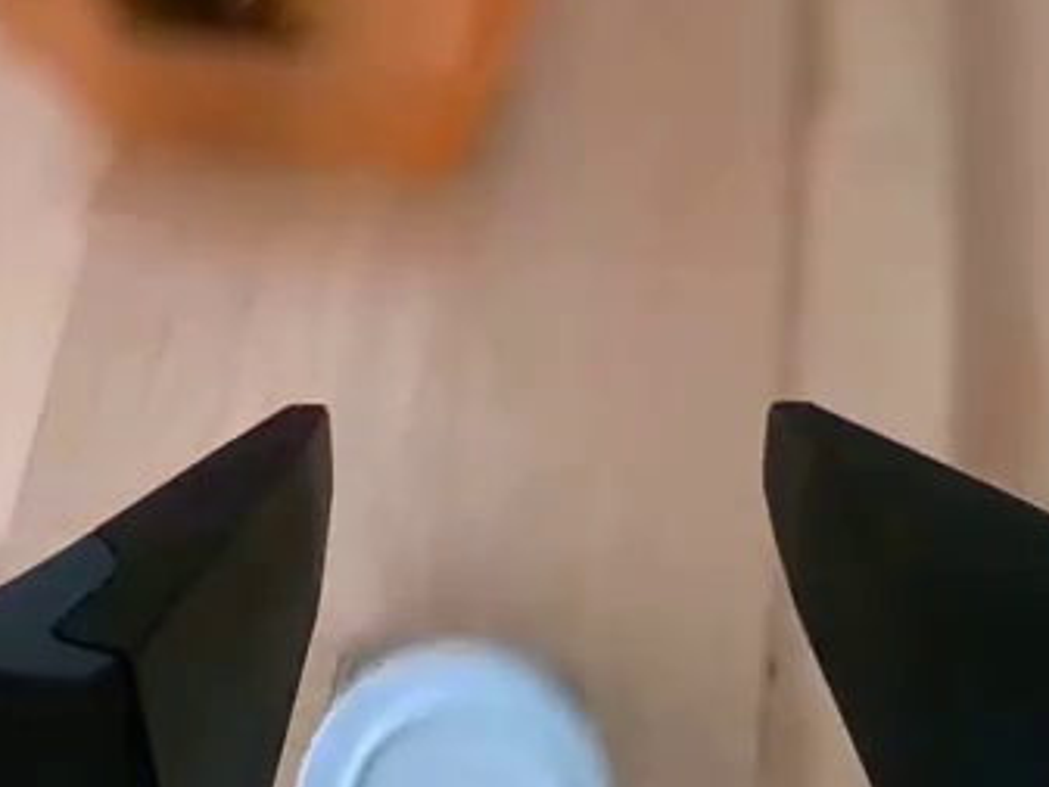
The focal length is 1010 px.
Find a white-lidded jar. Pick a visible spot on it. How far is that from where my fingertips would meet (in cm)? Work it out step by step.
Where the fingertips would meet: pixel (537, 462), depth ≈ 11.0 cm
White-lidded jar: pixel (452, 745), depth ≈ 13.9 cm
Ahead = object depth - fingertip depth = 13.9 - 11.0 = 2.9 cm
Right of the fingertips ≈ -0.9 cm
Down from the fingertips ≈ 4.4 cm
Total distance = √(ahead² + right² + down²) = √(2.9² + (-0.9)² + 4.4²) = 5.3 cm
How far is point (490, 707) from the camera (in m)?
0.141
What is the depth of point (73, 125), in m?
0.279
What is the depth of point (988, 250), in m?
0.280
